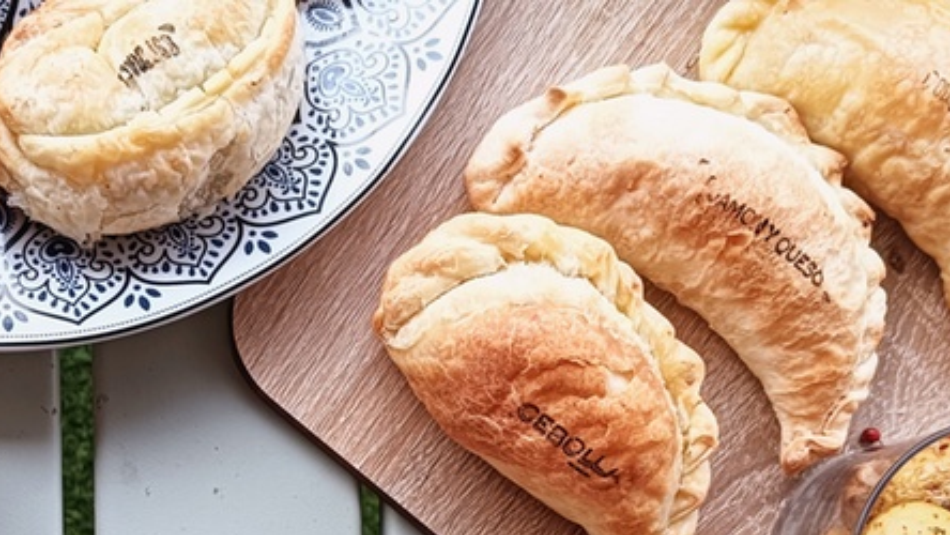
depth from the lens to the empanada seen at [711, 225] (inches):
26.9
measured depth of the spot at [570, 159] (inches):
26.7
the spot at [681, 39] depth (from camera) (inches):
27.9
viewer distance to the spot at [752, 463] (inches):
28.1
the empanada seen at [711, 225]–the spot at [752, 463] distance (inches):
3.1
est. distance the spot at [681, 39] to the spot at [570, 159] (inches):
2.5
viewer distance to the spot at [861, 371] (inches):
27.5
